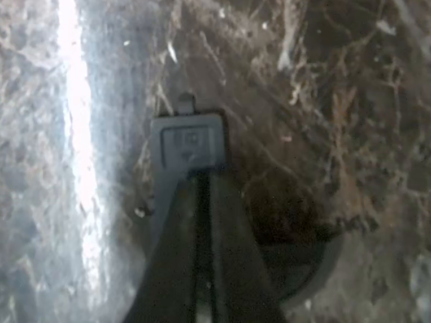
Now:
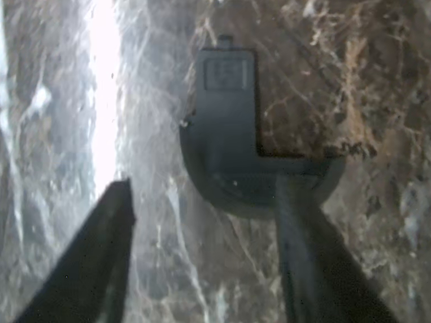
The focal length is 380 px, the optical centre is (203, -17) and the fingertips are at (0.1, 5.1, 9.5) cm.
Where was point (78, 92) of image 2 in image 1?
[2, 196]
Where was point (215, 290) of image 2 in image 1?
out of view
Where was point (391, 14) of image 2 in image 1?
[382, 57]
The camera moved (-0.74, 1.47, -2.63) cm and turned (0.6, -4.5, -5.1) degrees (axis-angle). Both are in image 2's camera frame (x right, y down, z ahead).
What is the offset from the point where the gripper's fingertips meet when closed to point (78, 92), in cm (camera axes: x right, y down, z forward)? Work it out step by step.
In image 1: (2, 196)
Lens distortion: small
With the camera's turn undone = (2, 196) rotated by (-0.6, 4.5, 5.1) degrees = (20, 176)
Shift in y = 176 - 92 = 84 px
Pixels from centre = 176 - (-17) = 193 px
Depth = (focal length * move down - pixels from centre * move ahead) / shift = (380 * 1.47 - 193 * (-2.63)) / 84 = (558.6 - (-507.59)) / 84 = 1066.19 / 84 = 12.7 cm
Right of the camera ≈ -4.2 cm
Down from the camera ≈ 3.4 cm
From the fingertips = (right, down, depth) - fingertips = (-4.2, 3.4, 12.7) - (0.1, 5.1, 9.5) = (-4.3, -1.7, 3.2) cm
Between the fingers? no
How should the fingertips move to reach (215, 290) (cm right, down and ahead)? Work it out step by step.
In image 1: out of view, so can't triangulate
Estimated depth ≈ 12.9 cm
Right of the camera ≈ 0.4 cm
Down from the camera ≈ 9.7 cm
From the fingertips = (right, down, depth) - fingertips = (0.4, 9.7, 12.9) - (0.1, 5.1, 9.5) = (0.3, 4.6, 3.4) cm
Between the fingers? no
